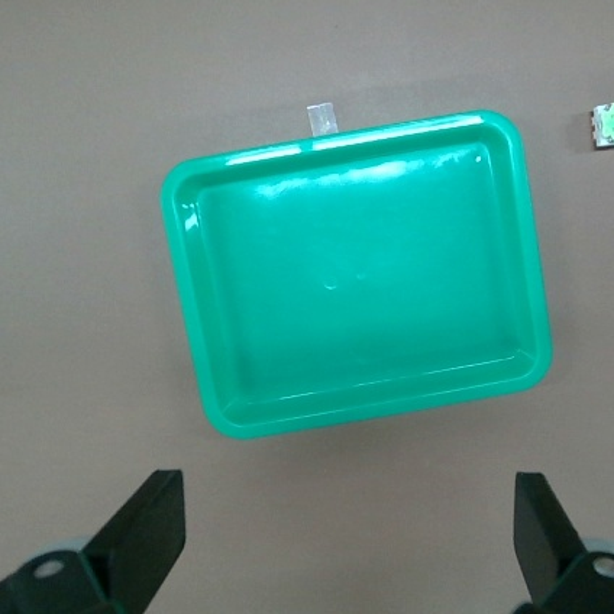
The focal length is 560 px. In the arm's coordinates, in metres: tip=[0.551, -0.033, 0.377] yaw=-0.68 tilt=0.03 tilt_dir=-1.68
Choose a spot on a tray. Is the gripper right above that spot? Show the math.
Tray: at (358, 267)
Going straight down, the gripper lands at: (369, 291)
Offset right in the image ≈ -0.010 m
Offset up in the image ≈ 0.024 m
Image right, in the arm's axes = (cos(yaw), sin(yaw)) = (cos(-0.68), sin(-0.68)) = (0.778, -0.629)
Image up, in the arm's axes = (-sin(yaw), cos(yaw)) = (0.629, 0.778)
Move = offset right × image right + offset up × image up = -0.010 × (0.778, -0.629) + 0.024 × (0.629, 0.778) = (0.007, 0.025) m
Target = tip + move = (0.551, -0.033) + (0.007, 0.025) = (0.558, -0.008) m
Length of the move = √(0.007² + 0.025²) = 0.026 m
Lined up (within 0.02 m)? 0.026 ≥ 0.02, so no
